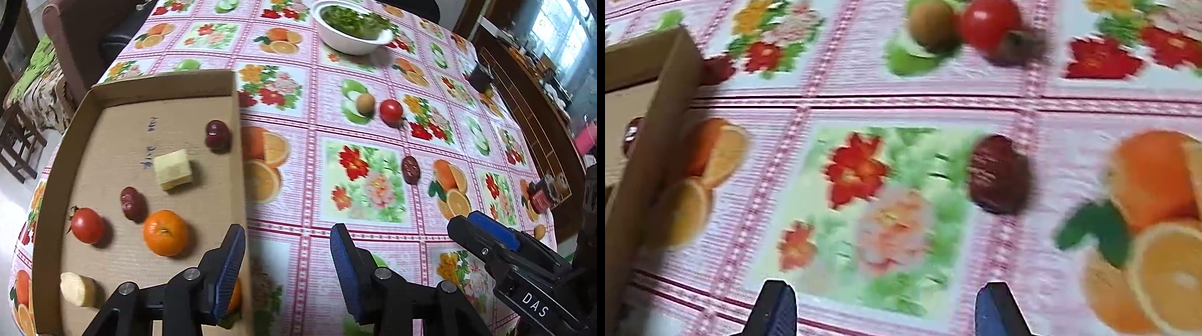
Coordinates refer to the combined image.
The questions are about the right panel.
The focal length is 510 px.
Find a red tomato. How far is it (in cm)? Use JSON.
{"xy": [988, 22], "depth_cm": 23.1}
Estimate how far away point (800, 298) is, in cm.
20.7
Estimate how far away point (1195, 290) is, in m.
0.151
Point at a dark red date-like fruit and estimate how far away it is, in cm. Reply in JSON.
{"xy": [995, 170], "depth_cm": 19.2}
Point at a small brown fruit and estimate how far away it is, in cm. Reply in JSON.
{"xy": [932, 25], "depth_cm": 25.6}
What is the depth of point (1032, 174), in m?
0.204
